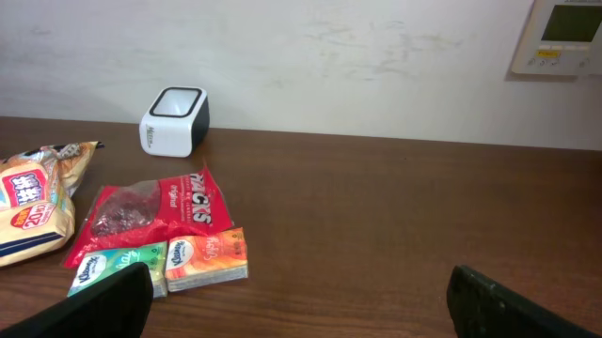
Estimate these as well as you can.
Q1. After flipping this image so top swaps with bottom, is the teal pack at <103, 262> on the right or left?
A1. Left.

Q2. If y counts upward from the bottom of the image, does max(y of the orange-white pack at <42, 172>, y of the teal pack at <103, 262>) equal the y of the orange-white pack at <42, 172>?
A2. Yes.

Q3. Were the orange-white pack at <42, 172> exchanged with an item placed at the very middle of the picture, in which direction, left or right, would the orange-white pack at <42, 172> be carried?
A3. Right.

